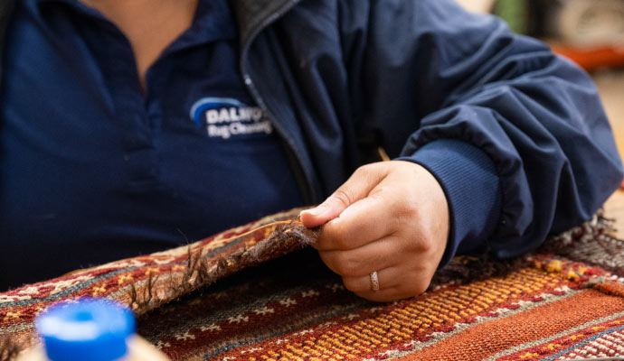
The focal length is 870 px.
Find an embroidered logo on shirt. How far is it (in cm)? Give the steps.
Pixel: (229, 118)
Opposite edges: (191, 111), (272, 126)
Span in pixels = √((272 - 191)² + (126 - 111)²) = 82 px
Physical span ≈ 7.8 cm
Depth = focal length × physical span / span in pixels = 870 × 7.8 / 82 = 82.8 cm
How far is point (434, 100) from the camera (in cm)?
83.7
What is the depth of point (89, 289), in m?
0.621
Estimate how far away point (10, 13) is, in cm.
80.0
